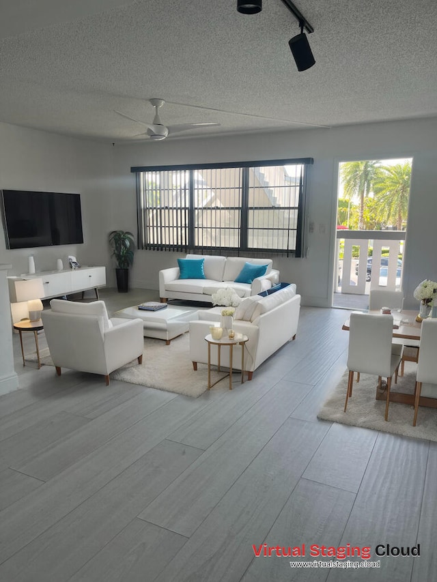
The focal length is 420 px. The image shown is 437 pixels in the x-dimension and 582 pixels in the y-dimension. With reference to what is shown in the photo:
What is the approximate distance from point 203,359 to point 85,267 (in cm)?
448

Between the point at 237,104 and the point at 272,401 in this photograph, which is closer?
the point at 272,401

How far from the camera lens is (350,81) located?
4.43 meters

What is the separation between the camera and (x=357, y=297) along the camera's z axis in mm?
8375

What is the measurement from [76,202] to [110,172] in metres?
1.26

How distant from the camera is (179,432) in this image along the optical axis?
3.07 metres

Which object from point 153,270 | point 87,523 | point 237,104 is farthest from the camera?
point 153,270

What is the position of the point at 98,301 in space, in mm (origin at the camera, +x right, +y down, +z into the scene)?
(-1073, 98, 3791)

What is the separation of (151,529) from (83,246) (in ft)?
22.8

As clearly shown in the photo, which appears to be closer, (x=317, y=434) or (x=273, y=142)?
(x=317, y=434)

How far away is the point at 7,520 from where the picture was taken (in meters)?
2.19

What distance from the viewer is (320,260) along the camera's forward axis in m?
7.29

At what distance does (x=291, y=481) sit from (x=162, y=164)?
7.14m

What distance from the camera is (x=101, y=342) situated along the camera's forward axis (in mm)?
3783

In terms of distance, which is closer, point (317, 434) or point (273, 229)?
point (317, 434)

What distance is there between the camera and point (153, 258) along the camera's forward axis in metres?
8.85

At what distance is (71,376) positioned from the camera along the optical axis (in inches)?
163

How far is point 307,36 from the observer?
338 cm

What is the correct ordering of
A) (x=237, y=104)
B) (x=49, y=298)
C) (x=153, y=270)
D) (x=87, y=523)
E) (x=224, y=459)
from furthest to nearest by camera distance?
1. (x=153, y=270)
2. (x=49, y=298)
3. (x=237, y=104)
4. (x=224, y=459)
5. (x=87, y=523)

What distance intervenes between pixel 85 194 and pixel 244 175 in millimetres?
3144

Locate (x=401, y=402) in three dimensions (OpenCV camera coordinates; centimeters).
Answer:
(153, 93, 353)

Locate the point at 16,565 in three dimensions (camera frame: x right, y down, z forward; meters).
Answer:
(-0.91, 1.24, 1.91)

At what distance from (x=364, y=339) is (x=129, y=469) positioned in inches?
76.4
